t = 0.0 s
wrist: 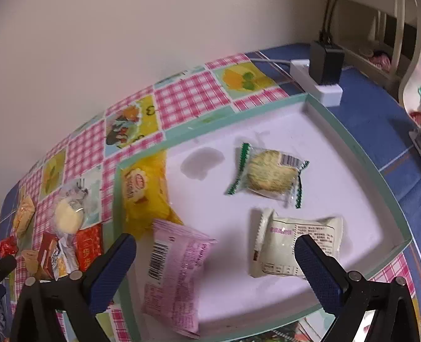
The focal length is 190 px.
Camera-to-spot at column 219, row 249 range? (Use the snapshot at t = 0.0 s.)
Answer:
The camera is 18.0 centimetres from the spot at column 219, row 249.
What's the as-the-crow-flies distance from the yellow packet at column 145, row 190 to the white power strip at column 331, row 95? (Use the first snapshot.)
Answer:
Roughly 28.9 centimetres.
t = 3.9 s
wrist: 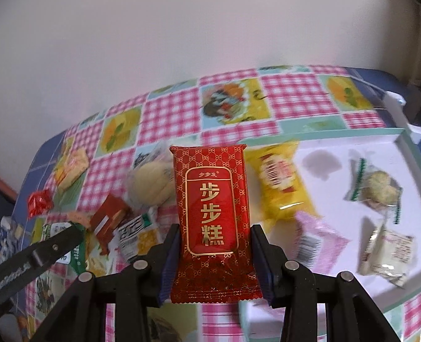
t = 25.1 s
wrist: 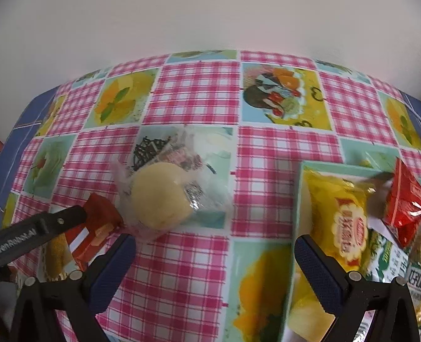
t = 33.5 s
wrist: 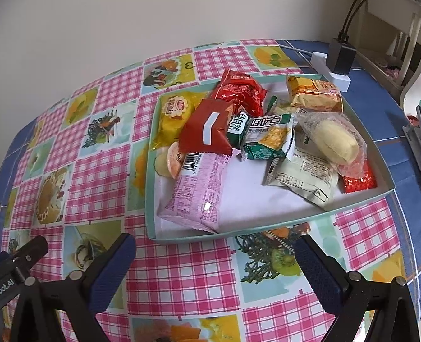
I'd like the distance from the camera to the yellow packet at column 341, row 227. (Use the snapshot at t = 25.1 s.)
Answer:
It's about 10.5 centimetres away.
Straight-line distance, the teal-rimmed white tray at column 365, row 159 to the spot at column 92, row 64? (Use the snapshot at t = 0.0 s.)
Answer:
Straight line: 50.7 centimetres.
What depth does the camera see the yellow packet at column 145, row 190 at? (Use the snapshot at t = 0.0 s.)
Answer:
18.9 centimetres.
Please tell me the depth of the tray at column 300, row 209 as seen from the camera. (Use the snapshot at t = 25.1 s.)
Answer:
Maybe 13.5 centimetres.
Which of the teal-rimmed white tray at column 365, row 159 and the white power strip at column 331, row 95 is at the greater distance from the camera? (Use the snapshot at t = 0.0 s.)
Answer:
The white power strip, it's more distant.
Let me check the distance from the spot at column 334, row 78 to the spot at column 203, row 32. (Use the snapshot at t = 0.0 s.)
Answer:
Roughly 28.8 centimetres in a straight line.
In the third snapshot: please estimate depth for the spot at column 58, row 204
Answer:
About 19.7 centimetres from the camera.
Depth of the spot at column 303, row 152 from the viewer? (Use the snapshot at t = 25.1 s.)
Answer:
19.1 centimetres from the camera.
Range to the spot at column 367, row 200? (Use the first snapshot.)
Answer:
The camera is 15.8 centimetres from the spot at column 367, row 200.
